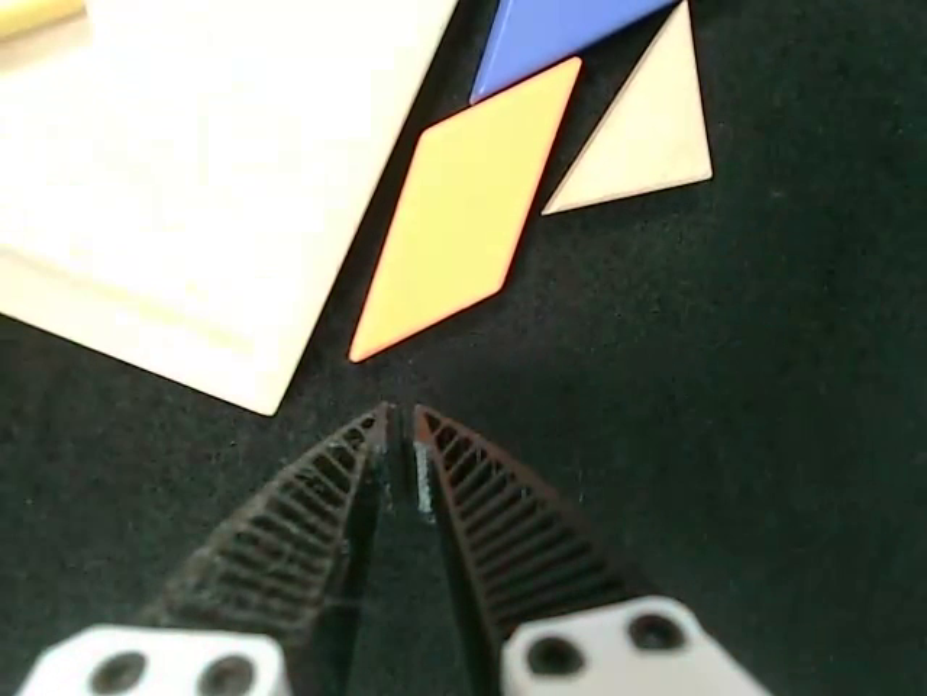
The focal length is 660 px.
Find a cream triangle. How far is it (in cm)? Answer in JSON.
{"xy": [645, 137], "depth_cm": 13.9}
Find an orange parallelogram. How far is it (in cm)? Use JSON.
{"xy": [464, 205], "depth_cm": 13.8}
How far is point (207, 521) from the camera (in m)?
0.15
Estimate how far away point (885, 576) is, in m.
0.17
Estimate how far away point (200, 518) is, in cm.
14.7
